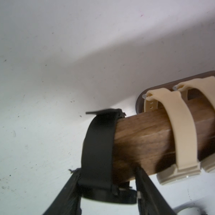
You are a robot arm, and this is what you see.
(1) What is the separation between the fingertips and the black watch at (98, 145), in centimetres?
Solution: 3.1
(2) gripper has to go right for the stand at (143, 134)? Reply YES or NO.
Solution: YES
